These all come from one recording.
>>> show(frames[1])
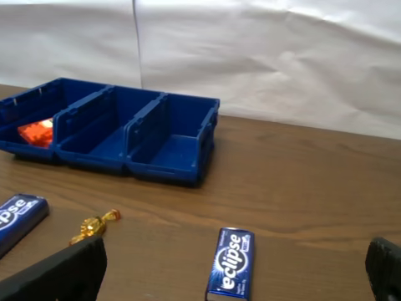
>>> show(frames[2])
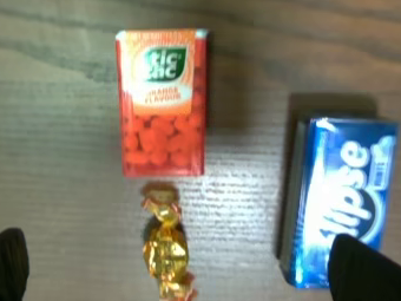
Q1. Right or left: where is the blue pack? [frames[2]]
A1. right

